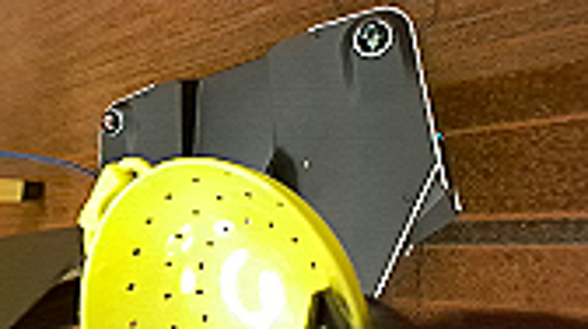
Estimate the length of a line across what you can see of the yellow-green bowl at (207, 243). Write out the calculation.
Actual size ~ 10.3 cm
Edge pixels: (92, 243), (337, 243)
Size in the image = 337 - 92 = 245 px
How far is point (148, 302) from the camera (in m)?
0.140
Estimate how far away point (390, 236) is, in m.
0.403
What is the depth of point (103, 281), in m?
0.133
